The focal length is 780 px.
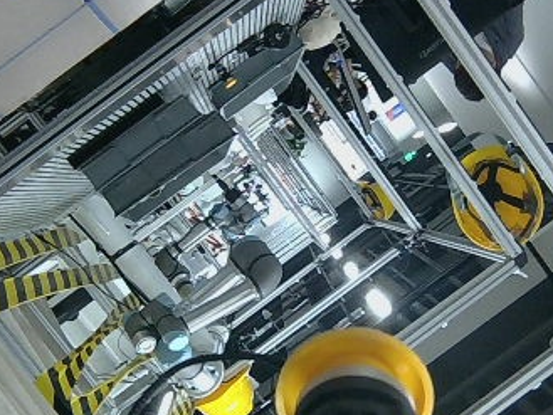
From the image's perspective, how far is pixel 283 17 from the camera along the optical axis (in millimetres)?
2368

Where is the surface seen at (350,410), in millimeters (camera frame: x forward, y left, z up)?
(160, -15, -42)

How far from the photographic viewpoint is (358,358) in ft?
0.588

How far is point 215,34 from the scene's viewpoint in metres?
1.999

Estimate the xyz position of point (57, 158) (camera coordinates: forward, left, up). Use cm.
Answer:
(201.0, 55.7, 12.3)

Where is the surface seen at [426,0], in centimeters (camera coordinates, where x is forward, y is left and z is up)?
(133.9, -25.4, 35.0)

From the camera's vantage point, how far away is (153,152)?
6.985 ft

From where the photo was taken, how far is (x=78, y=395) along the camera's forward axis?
2.100 metres

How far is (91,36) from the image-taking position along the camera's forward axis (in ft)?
4.195

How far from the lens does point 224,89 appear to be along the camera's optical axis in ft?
8.251

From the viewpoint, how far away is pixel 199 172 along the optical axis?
2285 mm

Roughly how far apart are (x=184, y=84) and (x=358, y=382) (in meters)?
2.114

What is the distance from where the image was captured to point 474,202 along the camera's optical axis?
192.8 centimetres

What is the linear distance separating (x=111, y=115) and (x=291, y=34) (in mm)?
749
